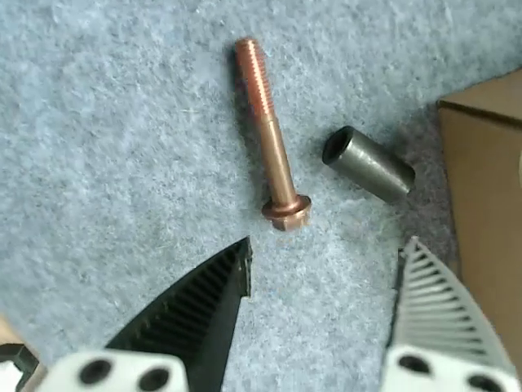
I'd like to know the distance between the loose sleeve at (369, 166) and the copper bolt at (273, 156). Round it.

around 0.04 m

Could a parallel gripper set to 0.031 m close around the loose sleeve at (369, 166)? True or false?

true

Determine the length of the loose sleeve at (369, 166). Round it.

around 0.04 m

